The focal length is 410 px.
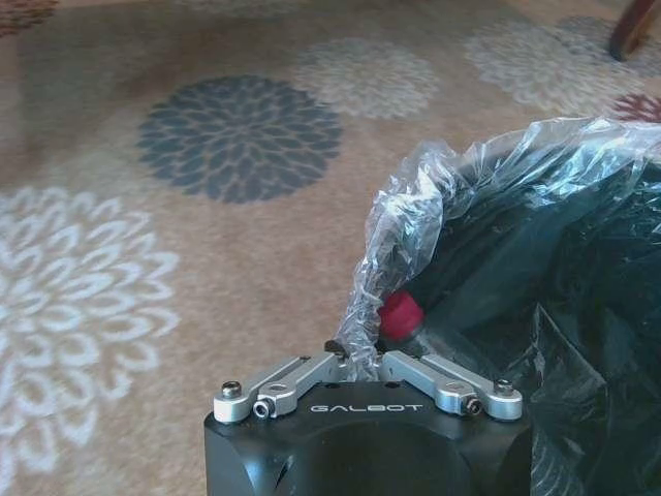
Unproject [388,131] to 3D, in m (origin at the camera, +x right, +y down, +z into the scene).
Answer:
(0.114, -0.246, 0.820)

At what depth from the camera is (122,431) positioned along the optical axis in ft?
1.490

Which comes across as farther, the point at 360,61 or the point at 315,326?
the point at 360,61

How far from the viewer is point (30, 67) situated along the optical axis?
2.768 ft

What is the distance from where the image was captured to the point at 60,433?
0.447 meters

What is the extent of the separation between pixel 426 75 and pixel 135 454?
931mm

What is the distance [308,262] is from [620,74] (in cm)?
101.8

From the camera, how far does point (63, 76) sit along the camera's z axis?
2.737 feet

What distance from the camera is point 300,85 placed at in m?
0.890

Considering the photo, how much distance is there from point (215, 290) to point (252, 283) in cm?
5.2

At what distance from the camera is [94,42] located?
0.922 meters

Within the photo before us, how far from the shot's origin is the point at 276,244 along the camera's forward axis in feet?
2.064

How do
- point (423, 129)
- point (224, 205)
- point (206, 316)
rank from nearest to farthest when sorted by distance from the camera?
point (206, 316), point (224, 205), point (423, 129)

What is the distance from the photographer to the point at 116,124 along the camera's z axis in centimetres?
76.1

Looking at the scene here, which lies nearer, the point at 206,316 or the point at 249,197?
the point at 206,316

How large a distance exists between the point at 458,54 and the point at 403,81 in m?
0.217

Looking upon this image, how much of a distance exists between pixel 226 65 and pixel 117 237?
507mm

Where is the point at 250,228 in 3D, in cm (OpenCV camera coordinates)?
(-12.8, -4.0, 64.3)

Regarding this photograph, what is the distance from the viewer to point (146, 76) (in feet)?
2.823

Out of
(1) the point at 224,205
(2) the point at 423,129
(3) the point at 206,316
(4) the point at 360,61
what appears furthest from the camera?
(4) the point at 360,61

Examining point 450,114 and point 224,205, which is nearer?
point 224,205

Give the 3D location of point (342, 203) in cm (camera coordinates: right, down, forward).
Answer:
(1.7, -8.7, 69.2)

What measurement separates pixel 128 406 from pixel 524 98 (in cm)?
98.6
